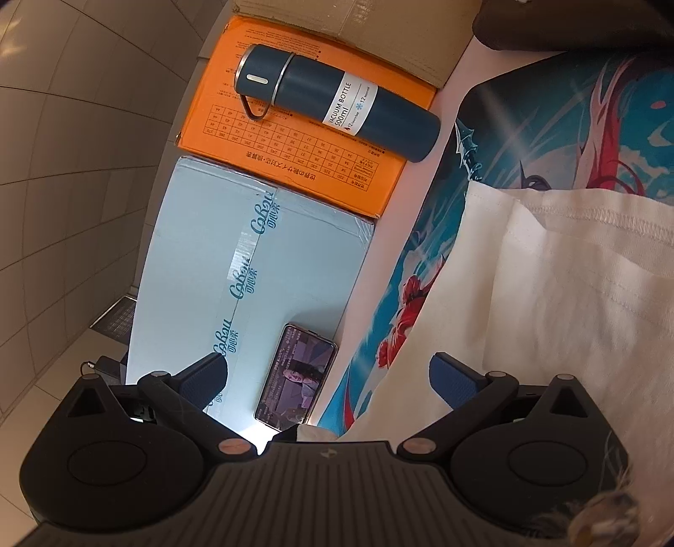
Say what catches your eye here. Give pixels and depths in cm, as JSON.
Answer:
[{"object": "blue printed mat", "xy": [548, 126], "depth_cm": 13.4}, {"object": "white T-shirt", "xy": [565, 294], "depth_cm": 10.2}]

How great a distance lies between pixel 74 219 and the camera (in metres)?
2.127

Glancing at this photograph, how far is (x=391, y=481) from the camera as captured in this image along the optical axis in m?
0.046

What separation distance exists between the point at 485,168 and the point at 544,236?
0.093 metres

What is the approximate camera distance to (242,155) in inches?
14.17

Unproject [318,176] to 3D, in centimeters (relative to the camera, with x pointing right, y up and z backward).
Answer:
(-0.8, 12.8, -37.7)

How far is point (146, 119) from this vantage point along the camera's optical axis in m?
2.698

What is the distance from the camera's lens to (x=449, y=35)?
26.1cm

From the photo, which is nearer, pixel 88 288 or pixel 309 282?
pixel 309 282

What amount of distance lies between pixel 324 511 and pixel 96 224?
3490mm

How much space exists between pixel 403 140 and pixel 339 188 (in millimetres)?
107

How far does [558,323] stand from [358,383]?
0.713 ft

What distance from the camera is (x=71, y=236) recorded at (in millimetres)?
2147

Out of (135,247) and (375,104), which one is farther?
(135,247)

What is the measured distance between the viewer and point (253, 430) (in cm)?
43.3

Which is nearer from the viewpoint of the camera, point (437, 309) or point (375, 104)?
point (437, 309)

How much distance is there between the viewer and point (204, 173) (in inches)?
14.16

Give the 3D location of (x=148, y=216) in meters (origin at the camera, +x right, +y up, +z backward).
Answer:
(-2.377, 0.854, -3.699)
